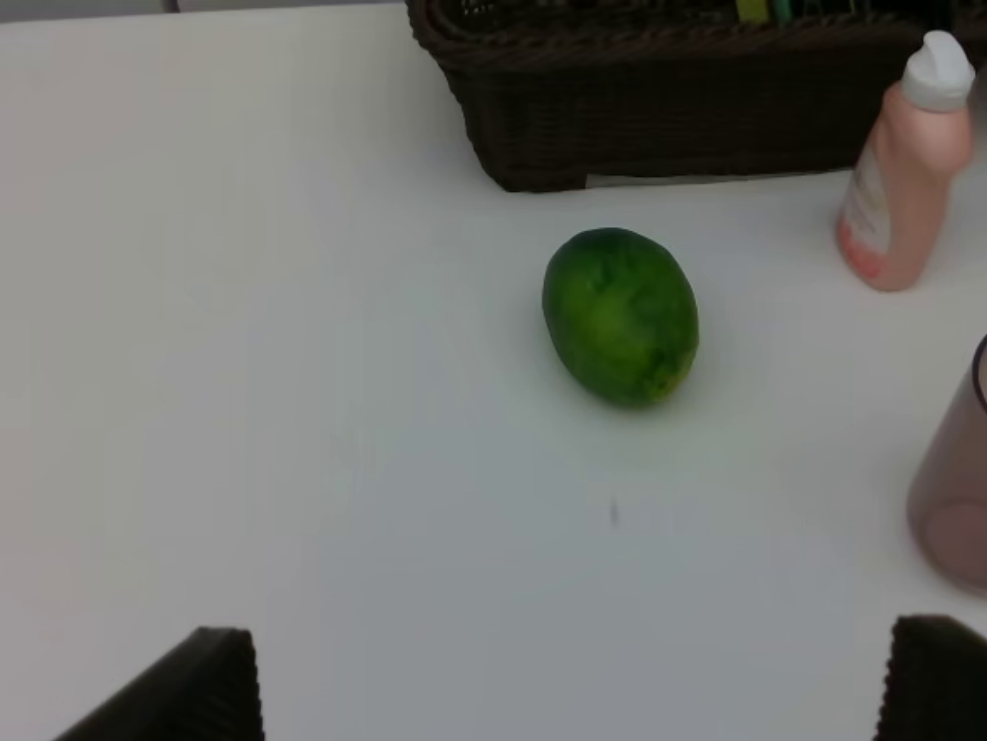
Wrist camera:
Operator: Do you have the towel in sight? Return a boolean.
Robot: False
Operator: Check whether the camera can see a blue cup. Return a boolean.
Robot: False
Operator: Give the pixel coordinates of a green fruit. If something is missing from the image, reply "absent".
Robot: (621, 315)
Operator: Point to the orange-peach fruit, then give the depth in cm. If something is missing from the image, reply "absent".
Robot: absent
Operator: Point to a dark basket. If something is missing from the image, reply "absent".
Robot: (668, 119)
